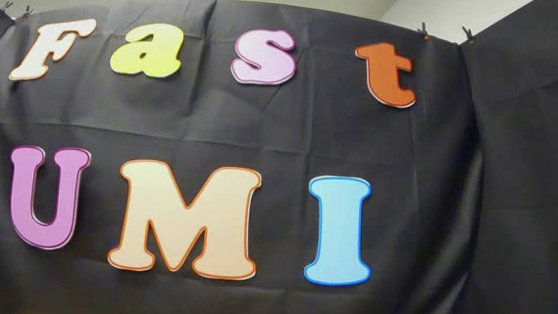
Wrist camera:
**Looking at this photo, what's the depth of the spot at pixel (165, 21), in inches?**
40.2 in

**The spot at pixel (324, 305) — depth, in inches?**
27.8 in

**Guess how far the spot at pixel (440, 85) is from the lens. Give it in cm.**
105.4 cm

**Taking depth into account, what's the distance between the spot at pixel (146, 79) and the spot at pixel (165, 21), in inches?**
13.0 in

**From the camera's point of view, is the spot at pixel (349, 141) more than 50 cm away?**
yes

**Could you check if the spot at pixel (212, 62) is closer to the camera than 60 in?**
yes

